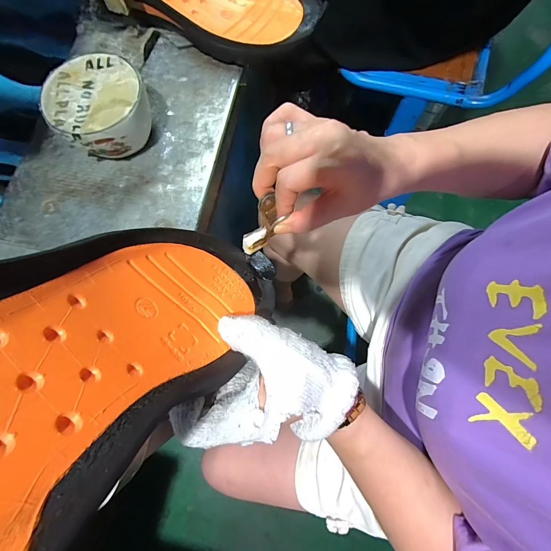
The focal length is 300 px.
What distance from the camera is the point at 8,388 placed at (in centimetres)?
10.6

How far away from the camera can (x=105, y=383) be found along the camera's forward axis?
5.19 inches

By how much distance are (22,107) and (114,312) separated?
1.753 ft

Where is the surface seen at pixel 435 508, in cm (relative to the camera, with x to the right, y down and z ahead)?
(12.4, 18.1, 23.4)

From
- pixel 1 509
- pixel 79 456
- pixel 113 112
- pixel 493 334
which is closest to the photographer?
pixel 1 509

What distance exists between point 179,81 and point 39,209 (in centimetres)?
23.9

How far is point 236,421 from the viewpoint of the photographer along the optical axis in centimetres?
18.3

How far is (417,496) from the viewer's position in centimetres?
23.5

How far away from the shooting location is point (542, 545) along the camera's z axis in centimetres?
16.0

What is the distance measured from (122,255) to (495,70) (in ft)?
5.748

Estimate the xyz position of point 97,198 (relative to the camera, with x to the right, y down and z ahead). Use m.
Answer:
(-0.213, -0.092, 0.359)

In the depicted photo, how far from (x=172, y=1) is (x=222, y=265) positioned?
38.2cm

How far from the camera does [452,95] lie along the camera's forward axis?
54.0 centimetres

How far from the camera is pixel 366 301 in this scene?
44.7 cm

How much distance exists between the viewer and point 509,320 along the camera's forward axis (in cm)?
21.1

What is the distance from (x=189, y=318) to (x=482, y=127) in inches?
11.93

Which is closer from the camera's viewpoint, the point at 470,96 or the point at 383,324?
the point at 383,324

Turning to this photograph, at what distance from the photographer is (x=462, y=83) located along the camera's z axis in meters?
0.546

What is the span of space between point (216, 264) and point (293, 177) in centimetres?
9.5

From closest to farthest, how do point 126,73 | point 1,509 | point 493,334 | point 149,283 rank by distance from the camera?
point 1,509, point 149,283, point 493,334, point 126,73

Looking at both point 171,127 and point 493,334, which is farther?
point 171,127

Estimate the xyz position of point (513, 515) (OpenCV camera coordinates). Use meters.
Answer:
(0.137, 0.139, 0.174)

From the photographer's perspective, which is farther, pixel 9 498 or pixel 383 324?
pixel 383 324
